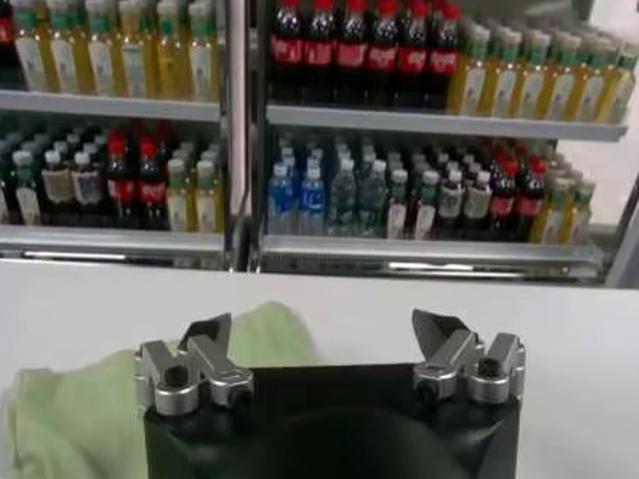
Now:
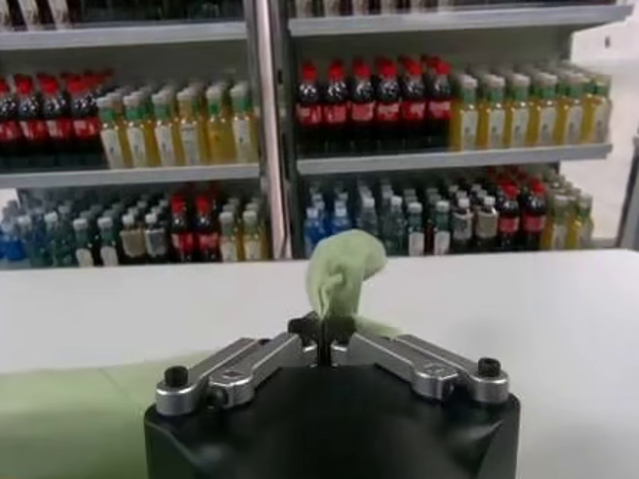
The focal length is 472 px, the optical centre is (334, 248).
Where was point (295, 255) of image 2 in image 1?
[255, 216]
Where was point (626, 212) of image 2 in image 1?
[633, 207]
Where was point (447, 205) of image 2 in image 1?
[436, 177]
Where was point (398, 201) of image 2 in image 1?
[381, 166]
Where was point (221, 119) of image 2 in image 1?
[176, 43]
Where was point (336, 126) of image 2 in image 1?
[318, 69]
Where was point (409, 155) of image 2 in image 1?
[401, 114]
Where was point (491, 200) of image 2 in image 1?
[486, 175]
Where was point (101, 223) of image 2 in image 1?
[17, 157]
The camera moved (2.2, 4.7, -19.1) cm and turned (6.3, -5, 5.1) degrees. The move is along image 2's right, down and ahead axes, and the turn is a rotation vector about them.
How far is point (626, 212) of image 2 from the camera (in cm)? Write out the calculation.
Same point in image 1: (633, 207)
Lens distortion: small
Corrected for the turn = (633, 207) rotated by (-6.3, 5, -5.1) degrees = (689, 228)
Parallax in x = 689 - 626 = 63 px
Pixels from centre = 689 - 334 = 355 px
Depth = (focal length * move right - pixels from centre * move ahead) / parallax = (472 * 2.2 - 355 * (-19.1)) / 63 = (1038.4 - (-6780.5)) / 63 = 7818.9 / 63 = 124.1 cm
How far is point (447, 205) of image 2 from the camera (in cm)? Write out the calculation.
Same point in image 1: (436, 177)
Lens distortion: small
Corrected for the turn = (436, 177) rotated by (-6.3, 5, -5.1) degrees = (474, 218)
Parallax in x = 474 - 447 = 27 px
Pixels from centre = 474 - 334 = 140 px
Depth = (focal length * move right - pixels from centre * move ahead) / parallax = (472 * 2.2 - 140 * (-19.1)) / 27 = (1038.4 - (-2674)) / 27 = 3712.4 / 27 = 137.5 cm
